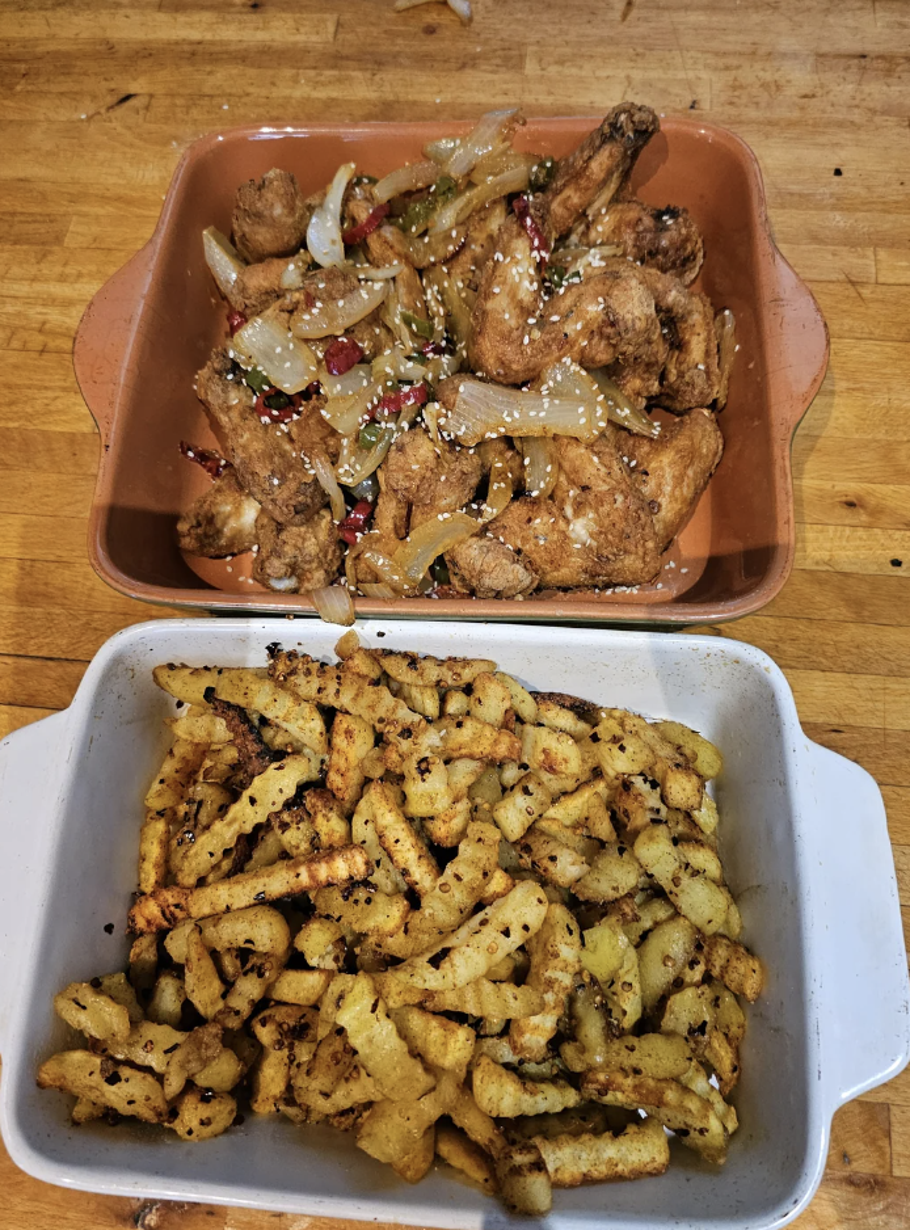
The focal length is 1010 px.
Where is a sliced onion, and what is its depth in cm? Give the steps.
Location: (514, 415)
Edges: (441, 416), (603, 418)
Span in pixels = √((603 - 441)² + (418 - 416)²) = 162 px
True span ≈ 6.6 cm
Depth = focal length × true span / span in pixels = 1010 × 6.6 / 162 = 41.1 cm
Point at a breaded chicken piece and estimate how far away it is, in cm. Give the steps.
Location: (257, 446)
Edges: (205, 366), (306, 519)
Span in pixels = √((306 - 205)² + (519 - 366)²) = 183 px
True span ≈ 7.8 cm
Depth = focal length × true span / span in pixels = 1010 × 7.8 / 183 = 43.0 cm
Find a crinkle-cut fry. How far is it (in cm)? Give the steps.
Location: (251, 888)
Edges: (130, 919), (369, 859)
Span in pixels = √((369 - 130)² + (919 - 859)²) = 246 px
True span ≈ 8.5 cm
Depth = focal length × true span / span in pixels = 1010 × 8.5 / 246 = 34.9 cm
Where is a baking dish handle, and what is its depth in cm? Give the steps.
Location: (109, 337)
Edges: (101, 442), (148, 243)
Span in pixels = √((148 - 101)² + (442 - 243)²) = 204 px
True span ≈ 9.1 cm
Depth = focal length × true span / span in pixels = 1010 × 9.1 / 204 = 45.1 cm
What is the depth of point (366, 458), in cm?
43.0
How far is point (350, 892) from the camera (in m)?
0.351
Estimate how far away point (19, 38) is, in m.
0.621
